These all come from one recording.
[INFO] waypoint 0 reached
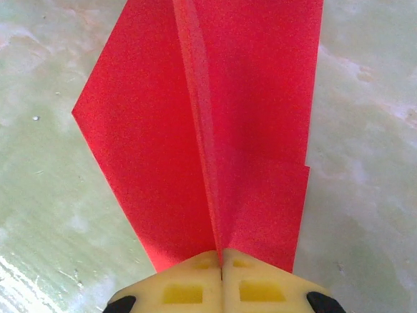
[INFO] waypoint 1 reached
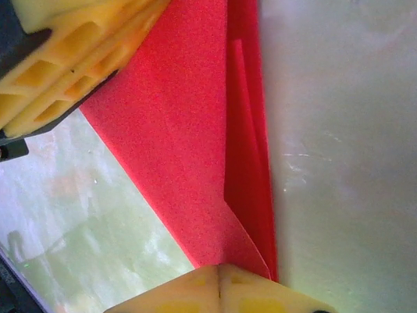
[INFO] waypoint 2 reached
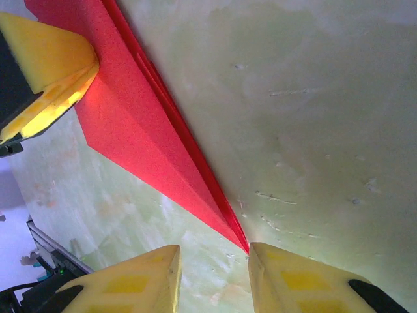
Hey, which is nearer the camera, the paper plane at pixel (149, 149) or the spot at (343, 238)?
the spot at (343, 238)

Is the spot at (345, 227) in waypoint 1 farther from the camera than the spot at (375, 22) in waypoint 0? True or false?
false

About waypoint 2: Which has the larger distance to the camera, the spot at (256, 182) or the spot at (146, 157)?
the spot at (146, 157)

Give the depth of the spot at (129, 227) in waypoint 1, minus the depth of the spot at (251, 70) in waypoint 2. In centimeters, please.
4.6 cm

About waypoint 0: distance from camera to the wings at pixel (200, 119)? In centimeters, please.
11.8 cm

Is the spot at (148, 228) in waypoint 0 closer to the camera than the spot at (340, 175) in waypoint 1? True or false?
false

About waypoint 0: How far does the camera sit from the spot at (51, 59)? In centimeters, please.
12.8 cm

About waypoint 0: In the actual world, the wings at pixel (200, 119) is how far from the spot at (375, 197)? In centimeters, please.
7.9 cm

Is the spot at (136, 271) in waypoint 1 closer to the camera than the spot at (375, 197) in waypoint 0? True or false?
false

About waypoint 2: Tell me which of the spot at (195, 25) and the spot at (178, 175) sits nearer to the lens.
the spot at (195, 25)

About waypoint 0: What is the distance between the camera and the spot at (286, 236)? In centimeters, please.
10.5 cm

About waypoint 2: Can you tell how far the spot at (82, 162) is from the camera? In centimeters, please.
21.6 cm

